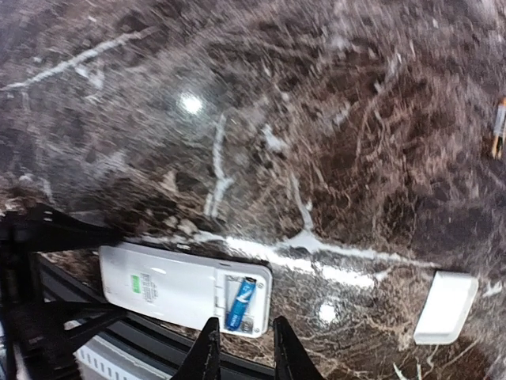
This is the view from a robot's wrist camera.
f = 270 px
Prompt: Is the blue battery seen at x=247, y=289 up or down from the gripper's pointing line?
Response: down

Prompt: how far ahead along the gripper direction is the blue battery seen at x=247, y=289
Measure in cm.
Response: 6.3 centimeters

